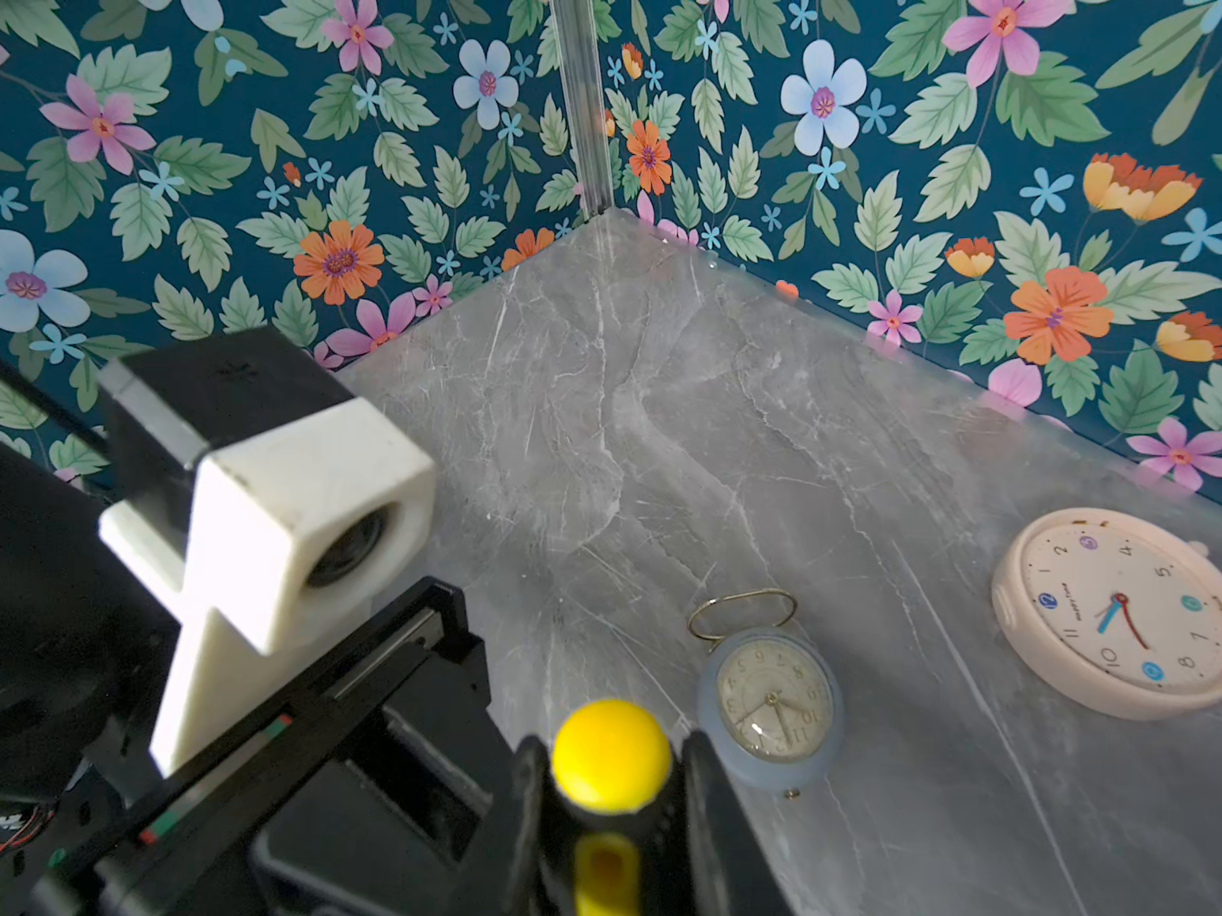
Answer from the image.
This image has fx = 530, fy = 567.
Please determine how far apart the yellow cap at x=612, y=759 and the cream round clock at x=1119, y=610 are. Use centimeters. 41.6 cm
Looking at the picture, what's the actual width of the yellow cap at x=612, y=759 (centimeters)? 1.7 cm
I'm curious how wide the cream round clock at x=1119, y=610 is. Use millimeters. 129 mm
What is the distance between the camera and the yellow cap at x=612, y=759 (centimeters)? 7.7 cm
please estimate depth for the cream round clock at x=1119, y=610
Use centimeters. 33.5 cm
